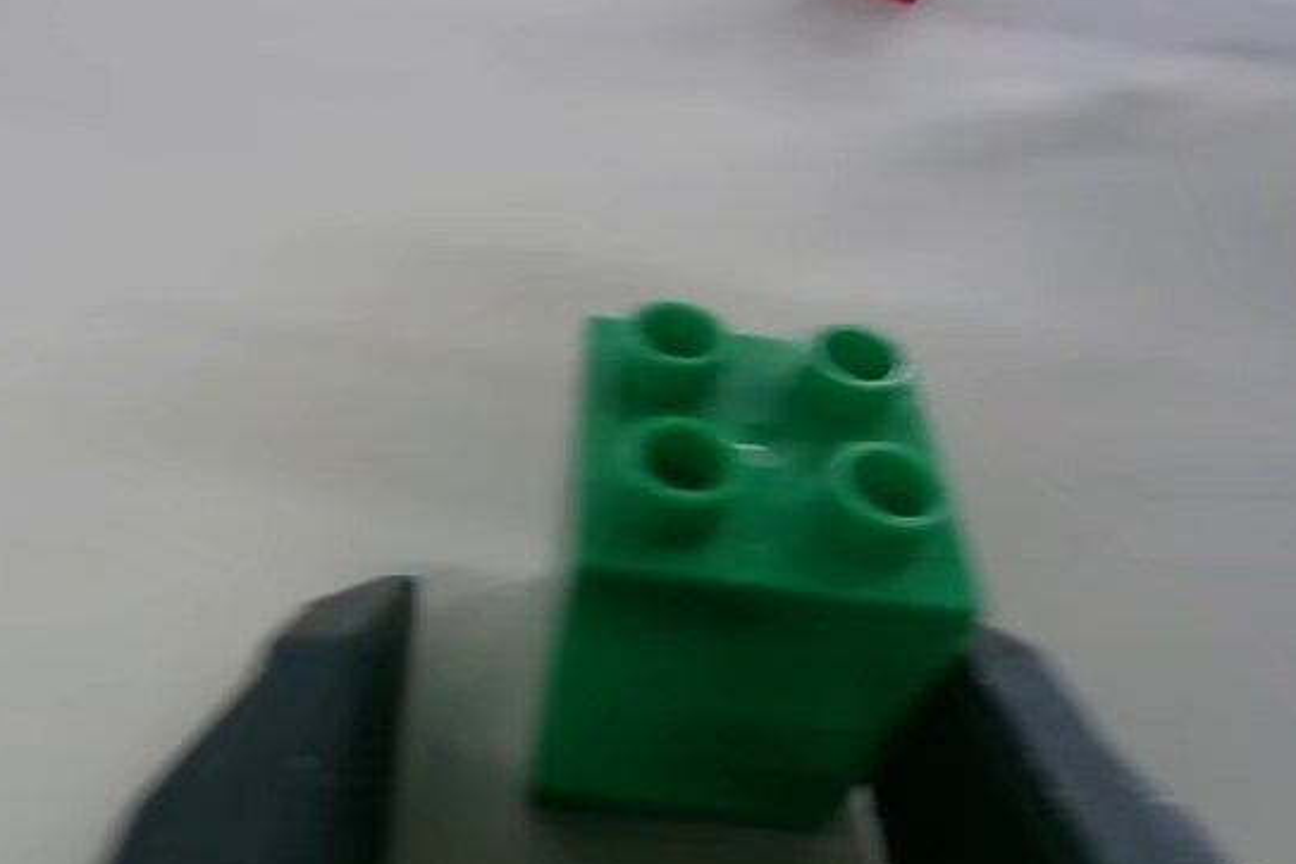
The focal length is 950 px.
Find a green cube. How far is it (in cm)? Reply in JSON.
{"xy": [753, 578], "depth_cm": 7.1}
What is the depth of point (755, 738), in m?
0.084
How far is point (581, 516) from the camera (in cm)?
7.4
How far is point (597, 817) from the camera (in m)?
0.087
